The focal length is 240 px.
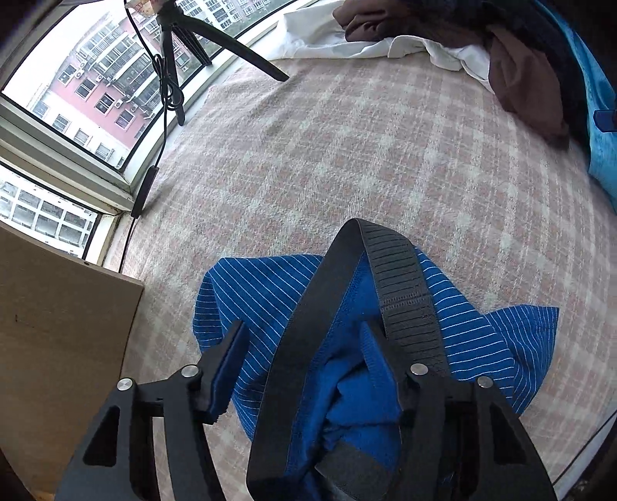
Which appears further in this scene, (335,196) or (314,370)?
(335,196)

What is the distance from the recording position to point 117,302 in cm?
20.7

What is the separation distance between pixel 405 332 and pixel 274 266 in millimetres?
88

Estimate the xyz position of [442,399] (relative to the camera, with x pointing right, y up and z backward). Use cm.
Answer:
(4.3, -4.5, -5.5)

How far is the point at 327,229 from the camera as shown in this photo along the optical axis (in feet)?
0.597

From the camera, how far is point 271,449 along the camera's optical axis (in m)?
0.090

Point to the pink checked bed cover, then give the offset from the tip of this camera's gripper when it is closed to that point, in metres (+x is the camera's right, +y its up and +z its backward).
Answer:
(347, 153), offset (0.038, 0.126, -0.062)

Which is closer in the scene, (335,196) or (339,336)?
(339,336)

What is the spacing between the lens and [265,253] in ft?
0.635

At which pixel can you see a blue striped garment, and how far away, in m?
(269,292), 0.139 m

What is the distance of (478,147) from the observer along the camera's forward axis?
15.6cm

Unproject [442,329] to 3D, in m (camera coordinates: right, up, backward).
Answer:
(0.070, -0.037, -0.102)

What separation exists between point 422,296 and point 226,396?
4.09 inches

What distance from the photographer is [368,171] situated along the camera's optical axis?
7.20 inches

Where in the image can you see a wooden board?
(58, 328)

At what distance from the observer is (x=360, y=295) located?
12.6cm

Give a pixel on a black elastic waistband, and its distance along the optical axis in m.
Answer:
[401, 281], 0.121 m

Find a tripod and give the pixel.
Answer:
(169,54)

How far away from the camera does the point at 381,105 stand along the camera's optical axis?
0.195 metres

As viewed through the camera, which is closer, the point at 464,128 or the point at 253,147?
the point at 464,128

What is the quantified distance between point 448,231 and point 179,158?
12.69 inches

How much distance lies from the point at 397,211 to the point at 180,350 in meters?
0.234
